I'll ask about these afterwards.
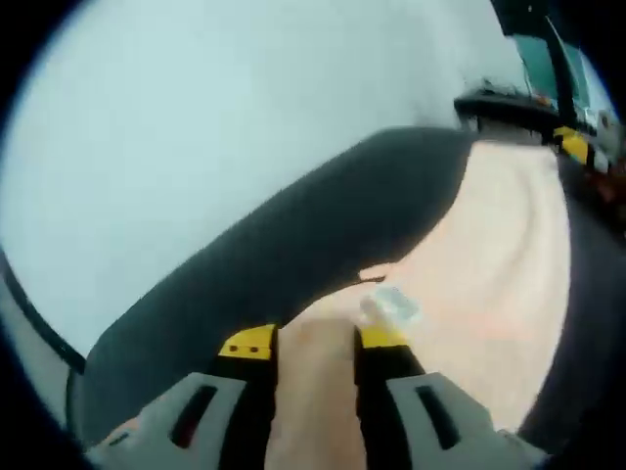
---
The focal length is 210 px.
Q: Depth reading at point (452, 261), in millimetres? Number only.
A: 147
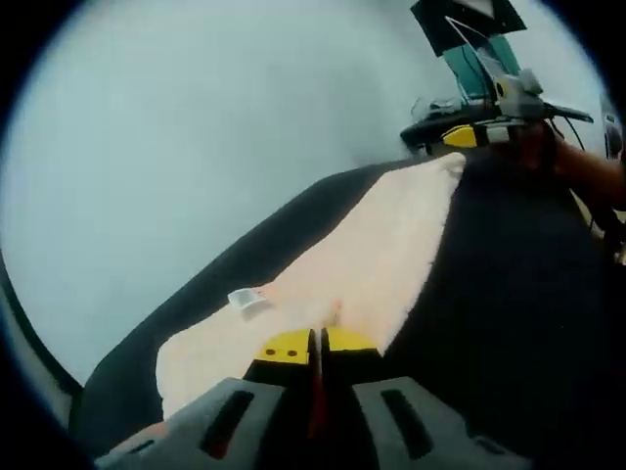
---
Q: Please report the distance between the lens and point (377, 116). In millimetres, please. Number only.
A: 908
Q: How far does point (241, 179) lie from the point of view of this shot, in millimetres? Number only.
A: 552
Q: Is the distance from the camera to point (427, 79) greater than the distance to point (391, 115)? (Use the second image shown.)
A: Yes.
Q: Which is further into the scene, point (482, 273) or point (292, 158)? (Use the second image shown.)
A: point (292, 158)
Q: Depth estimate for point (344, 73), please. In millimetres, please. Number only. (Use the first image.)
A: 415
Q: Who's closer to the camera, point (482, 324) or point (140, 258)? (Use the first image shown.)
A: point (482, 324)
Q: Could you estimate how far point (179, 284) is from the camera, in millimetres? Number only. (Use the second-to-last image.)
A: 305
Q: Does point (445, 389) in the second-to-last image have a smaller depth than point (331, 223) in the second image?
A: Yes.
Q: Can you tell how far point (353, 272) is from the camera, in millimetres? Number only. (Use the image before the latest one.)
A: 191
